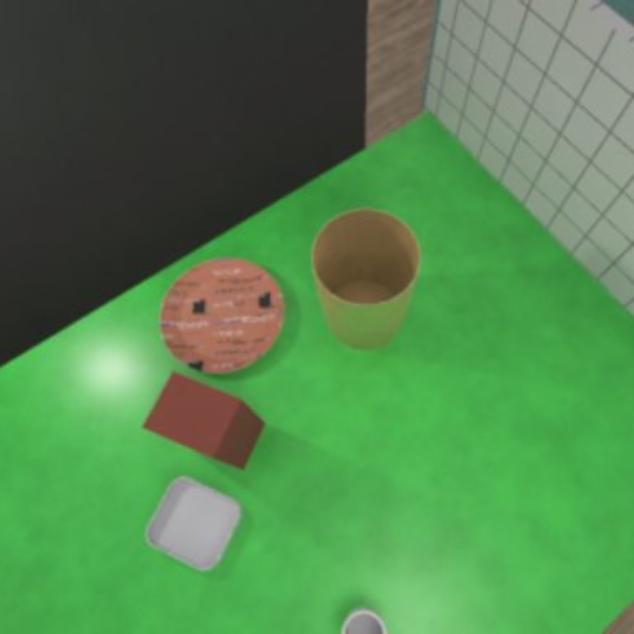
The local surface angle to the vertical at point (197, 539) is 90°.
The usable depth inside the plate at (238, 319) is 0.016 meters.
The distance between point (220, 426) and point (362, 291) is 0.336 meters.
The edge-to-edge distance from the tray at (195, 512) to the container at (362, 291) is 0.270 meters.
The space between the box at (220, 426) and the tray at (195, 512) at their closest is 0.037 meters.
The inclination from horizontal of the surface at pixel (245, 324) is 0°.
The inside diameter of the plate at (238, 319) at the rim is 0.185 meters.
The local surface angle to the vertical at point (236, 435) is 0°.
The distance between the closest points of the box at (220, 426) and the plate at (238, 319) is 0.036 meters.
